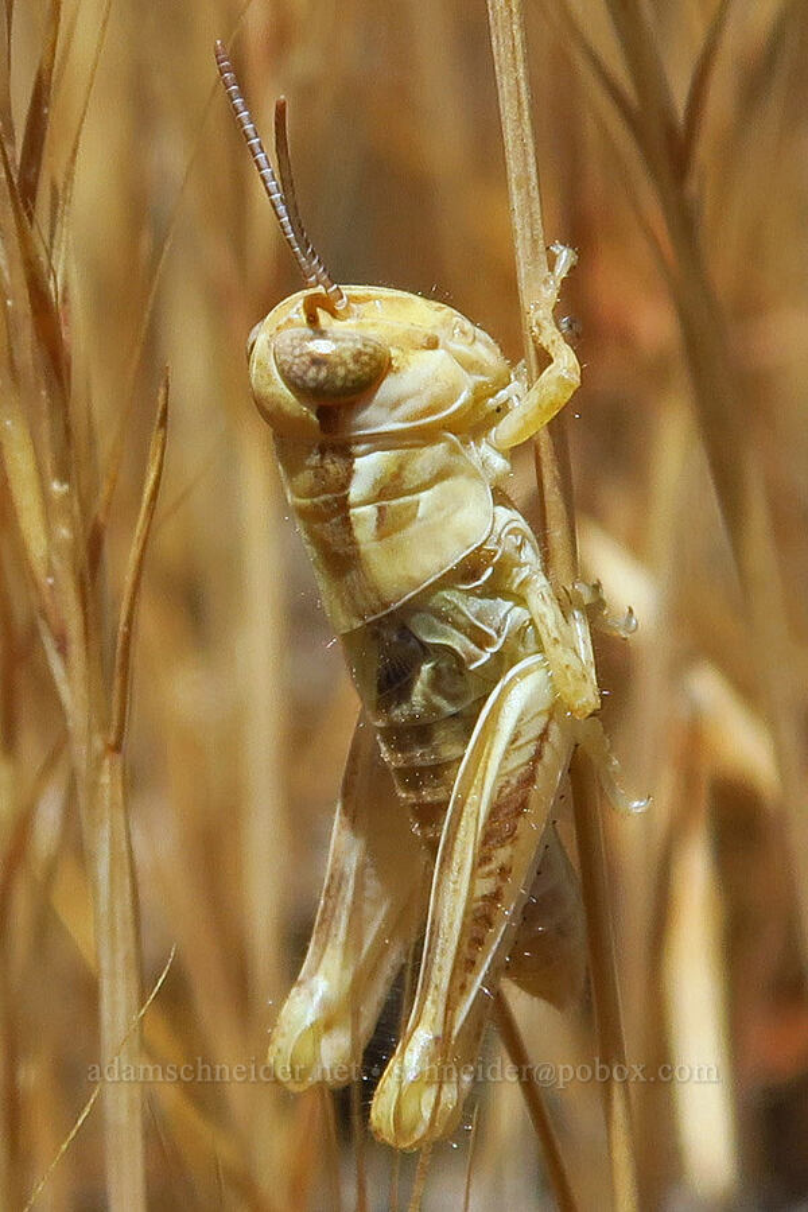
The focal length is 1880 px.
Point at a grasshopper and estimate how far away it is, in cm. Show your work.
Pixel: (426, 674)
Edges: (224, 51), (458, 1118)
Span in the image = sqrt((458 - 224)**2 + (1118 - 51)**2) = 1092 px
True span ~ 2.1 cm
Depth = focal length * true span / span in the image = 1880 * 2.1 / 1092 = 3.6 cm
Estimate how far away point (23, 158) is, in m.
0.031
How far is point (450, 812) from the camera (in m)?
0.036
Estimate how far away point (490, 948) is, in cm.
3.5
